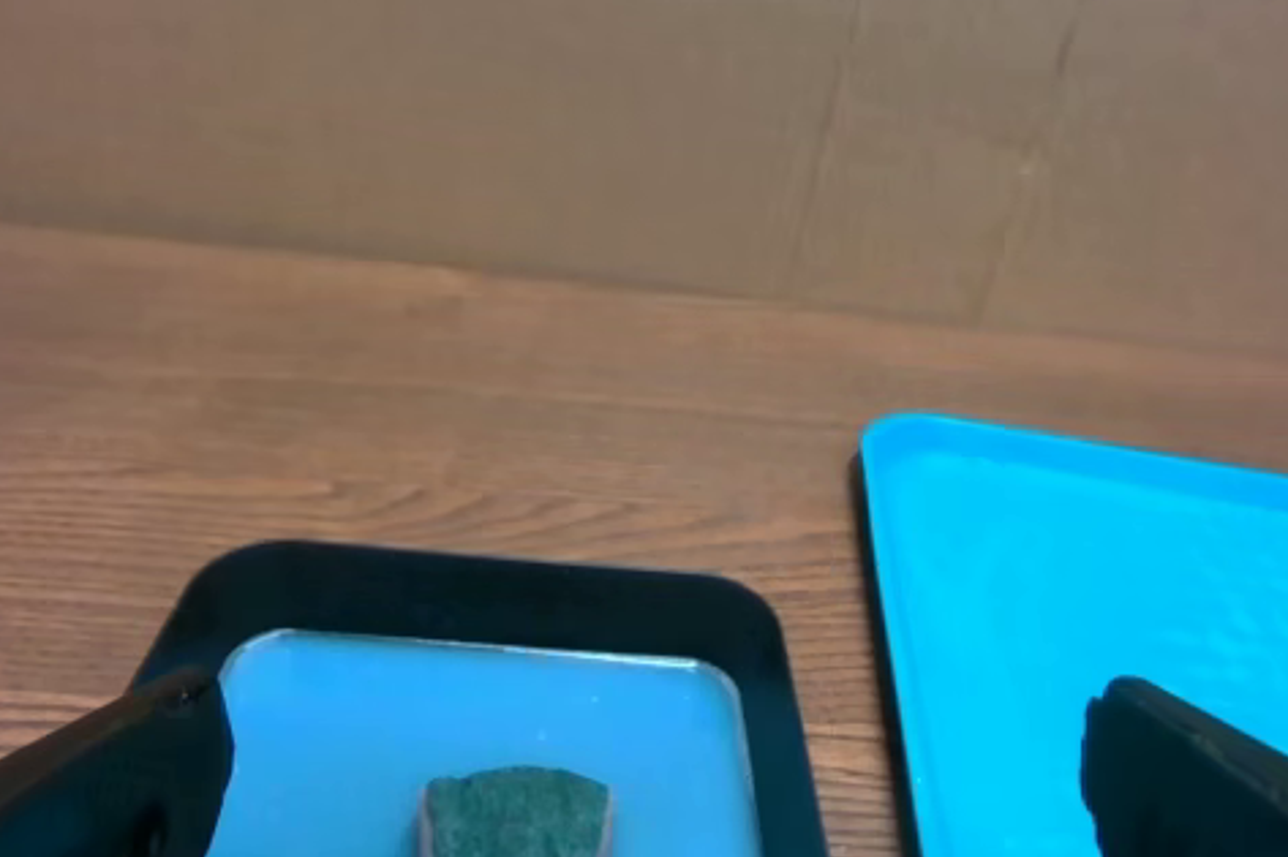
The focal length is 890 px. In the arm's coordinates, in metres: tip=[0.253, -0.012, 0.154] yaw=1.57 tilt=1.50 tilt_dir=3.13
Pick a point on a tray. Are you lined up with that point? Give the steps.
Tray: pixel (1150, 591)
Going straight down, the gripper lands: below the image
Error right in the image ≈ 0.247 m
Error up in the image ≈ 0.234 m
Image right, in the arm's axes = (cos(yaw), sin(yaw)) = (cos(1.57), sin(1.57)) = (0.001, 1.000)
Image up, in the arm's axes = (-sin(yaw), cos(yaw)) = (-1.000, 0.001)
Move = error right × image right + error up × image up = 0.247 × (0.001, 1.000) + 0.234 × (-1.000, 0.001) = (-0.234, 0.247) m
New position = tip + move = (0.253, -0.012) + (-0.234, 0.247) = (0.019, 0.235) m
Length of the move = √((-0.234)² + 0.247²) = 0.340 m
Lined up (within 0.02 m)? 0.340 ≥ 0.02, so no
